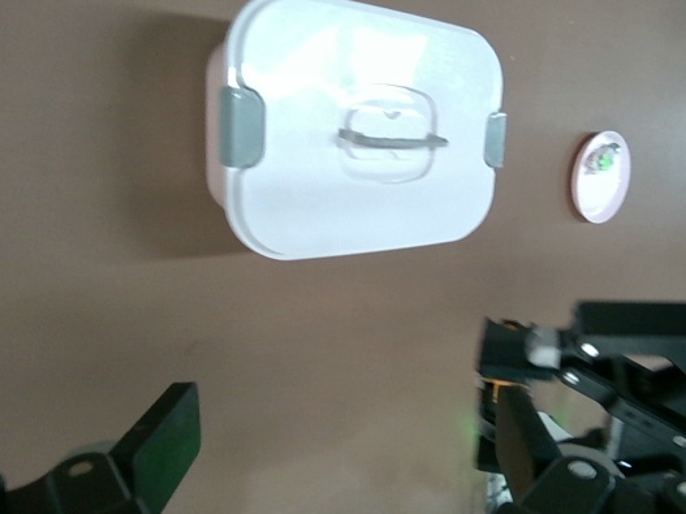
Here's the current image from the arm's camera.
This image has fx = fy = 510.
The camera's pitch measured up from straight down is 35°.
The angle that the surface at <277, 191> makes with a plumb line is 88°.
